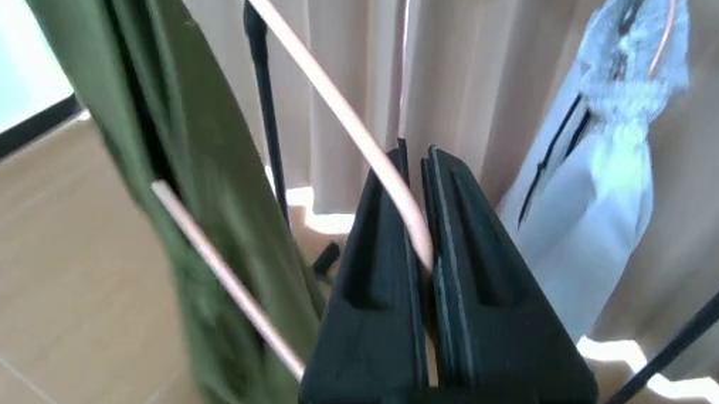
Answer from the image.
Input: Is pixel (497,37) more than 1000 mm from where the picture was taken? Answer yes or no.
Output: No.
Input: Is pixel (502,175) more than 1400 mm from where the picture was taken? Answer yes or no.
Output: No.
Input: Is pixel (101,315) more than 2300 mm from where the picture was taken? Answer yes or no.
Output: No.
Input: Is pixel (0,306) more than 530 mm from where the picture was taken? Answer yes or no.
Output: Yes.
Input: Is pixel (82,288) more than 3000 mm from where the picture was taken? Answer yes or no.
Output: No.
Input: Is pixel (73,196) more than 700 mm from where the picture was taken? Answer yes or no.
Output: Yes.
